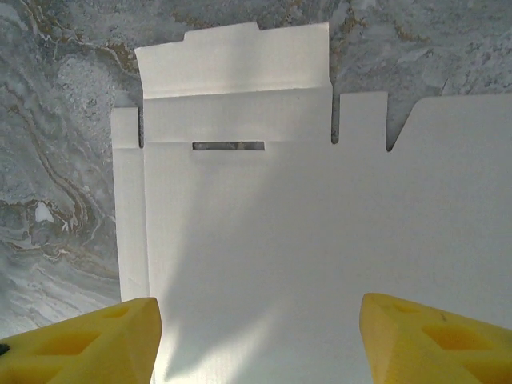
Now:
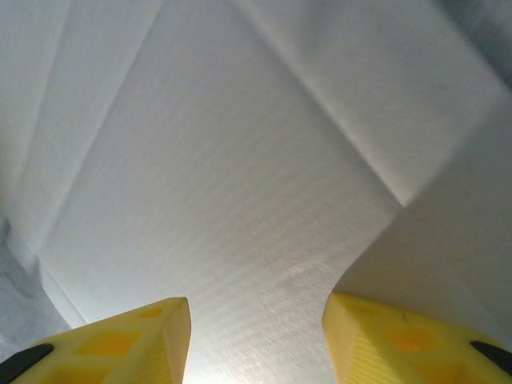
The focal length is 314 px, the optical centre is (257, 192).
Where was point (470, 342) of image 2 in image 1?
on the gripper
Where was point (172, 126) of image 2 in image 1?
[114, 241]
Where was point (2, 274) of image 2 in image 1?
out of view
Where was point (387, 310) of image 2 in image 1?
on the gripper
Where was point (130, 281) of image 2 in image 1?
[76, 314]
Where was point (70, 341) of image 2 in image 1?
on the gripper
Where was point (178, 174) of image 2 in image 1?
[113, 261]
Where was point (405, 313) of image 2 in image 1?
on the gripper
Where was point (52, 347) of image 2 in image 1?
on the gripper
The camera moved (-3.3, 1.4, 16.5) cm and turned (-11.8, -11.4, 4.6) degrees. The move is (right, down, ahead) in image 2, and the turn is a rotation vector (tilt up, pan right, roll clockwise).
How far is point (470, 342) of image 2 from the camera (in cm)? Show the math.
Same point in image 1: it moves with the camera, so can't triangulate
Depth by eye ≈ 6.3 cm
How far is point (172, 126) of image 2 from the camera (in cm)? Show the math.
Same point in image 1: (114, 241)
Lens distortion: small
Corrected for the turn = (114, 241) rotated by (11.8, 11.4, -4.6) degrees = (187, 183)
Parallax in y = 183 − 126 = 57 px
Pixels from centre = 183 − 192 = -9 px
Depth = (focal length × move down − pixels from centre × move ahead) / parallax = (314 × 1.4 − (-9) × 16.5) / 57 = (439.6 − (-148.5)) / 57 = 588.1 / 57 = 10.3 cm
